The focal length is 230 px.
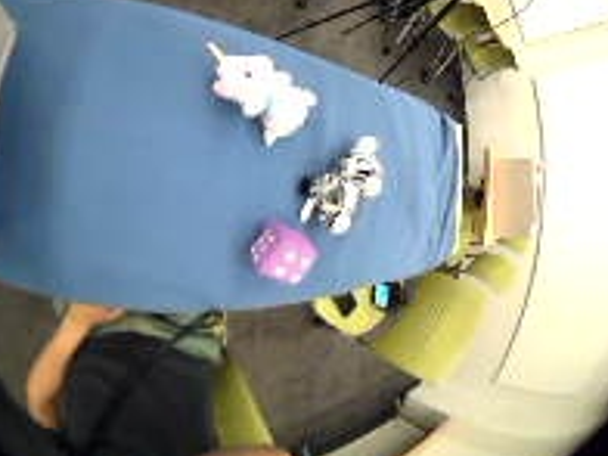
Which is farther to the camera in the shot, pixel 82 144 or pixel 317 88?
pixel 317 88

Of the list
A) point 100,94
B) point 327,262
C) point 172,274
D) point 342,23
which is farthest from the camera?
point 342,23

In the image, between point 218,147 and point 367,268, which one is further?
point 367,268

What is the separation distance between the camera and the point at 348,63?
4.475 feet

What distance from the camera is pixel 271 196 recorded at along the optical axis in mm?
384

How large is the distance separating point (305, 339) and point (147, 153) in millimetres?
1783

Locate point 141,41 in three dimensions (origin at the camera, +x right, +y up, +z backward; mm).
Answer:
(-233, 250, -209)

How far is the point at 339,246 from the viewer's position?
0.486 meters

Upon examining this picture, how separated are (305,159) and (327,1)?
1.628 meters

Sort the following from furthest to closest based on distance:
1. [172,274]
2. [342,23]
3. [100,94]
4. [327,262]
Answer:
[342,23] → [327,262] → [172,274] → [100,94]

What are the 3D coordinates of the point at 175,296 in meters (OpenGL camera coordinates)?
(-0.190, -0.113, -0.327)

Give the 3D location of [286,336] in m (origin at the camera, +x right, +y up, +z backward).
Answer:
(-0.109, -0.785, -1.652)

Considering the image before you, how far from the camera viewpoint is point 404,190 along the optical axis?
578mm

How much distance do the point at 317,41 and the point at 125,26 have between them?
1.412m

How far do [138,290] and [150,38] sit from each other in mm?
370

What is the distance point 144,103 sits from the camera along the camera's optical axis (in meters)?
0.241

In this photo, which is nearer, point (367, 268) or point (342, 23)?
point (367, 268)

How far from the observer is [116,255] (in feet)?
0.867

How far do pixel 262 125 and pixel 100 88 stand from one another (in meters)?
0.250

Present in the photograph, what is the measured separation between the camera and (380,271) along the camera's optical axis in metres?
0.577

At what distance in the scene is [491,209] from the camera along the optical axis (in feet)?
3.507

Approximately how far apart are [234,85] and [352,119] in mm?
275

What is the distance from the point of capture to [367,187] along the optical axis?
404 mm
